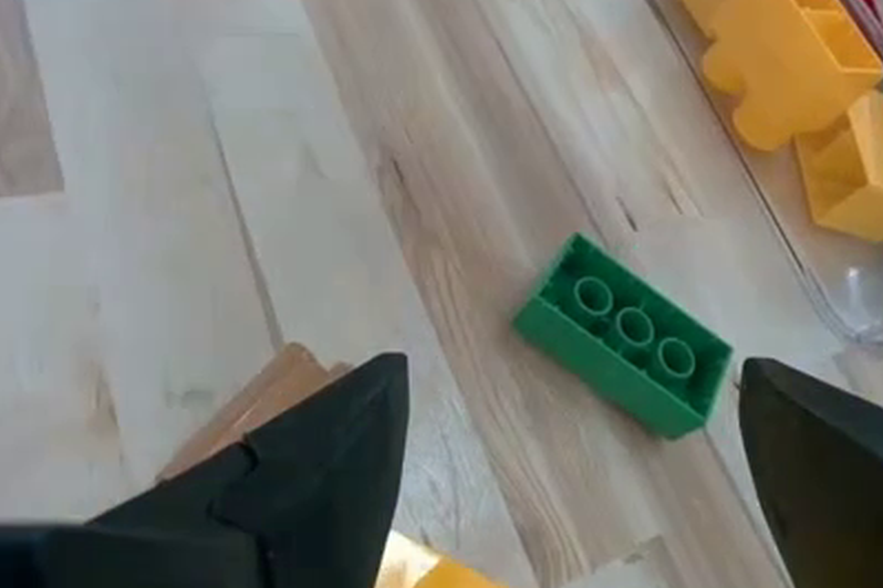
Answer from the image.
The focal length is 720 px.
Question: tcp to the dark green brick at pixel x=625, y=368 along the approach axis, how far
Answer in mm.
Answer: Approx. 93 mm

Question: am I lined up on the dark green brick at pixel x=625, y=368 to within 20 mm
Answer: No

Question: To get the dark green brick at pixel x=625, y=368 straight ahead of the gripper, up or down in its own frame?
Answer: Down

